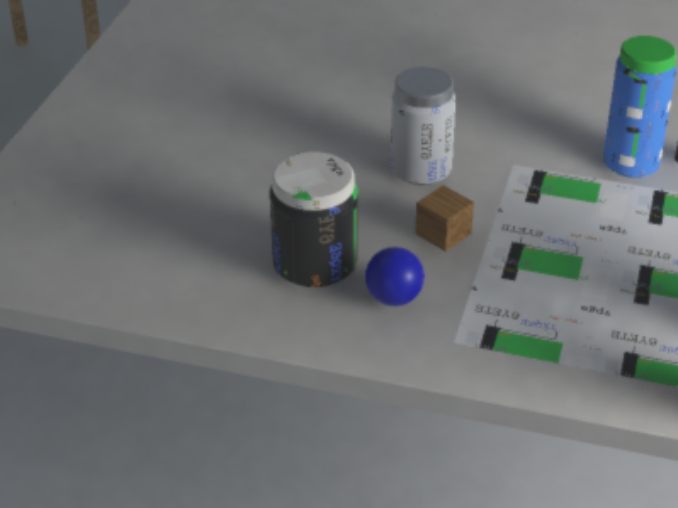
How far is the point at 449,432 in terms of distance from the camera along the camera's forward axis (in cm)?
203.9

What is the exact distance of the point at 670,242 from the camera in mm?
1346

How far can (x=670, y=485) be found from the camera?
6.410ft

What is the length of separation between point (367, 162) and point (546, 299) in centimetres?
28.6

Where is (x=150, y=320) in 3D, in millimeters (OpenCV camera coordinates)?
(-178, 62, 1261)

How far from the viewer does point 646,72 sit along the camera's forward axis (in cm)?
134.4

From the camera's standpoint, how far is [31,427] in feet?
6.74

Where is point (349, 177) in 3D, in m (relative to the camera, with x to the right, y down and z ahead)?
(0.010, -0.072, 1.250)

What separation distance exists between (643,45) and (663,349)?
337mm

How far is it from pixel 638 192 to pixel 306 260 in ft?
1.27

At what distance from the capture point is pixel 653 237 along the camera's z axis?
135.3 cm

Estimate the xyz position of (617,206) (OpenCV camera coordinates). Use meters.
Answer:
(0.295, -0.050, 1.393)

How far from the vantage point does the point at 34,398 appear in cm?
210.3

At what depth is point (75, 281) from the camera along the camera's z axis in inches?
51.41

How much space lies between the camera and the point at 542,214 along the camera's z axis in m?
1.38
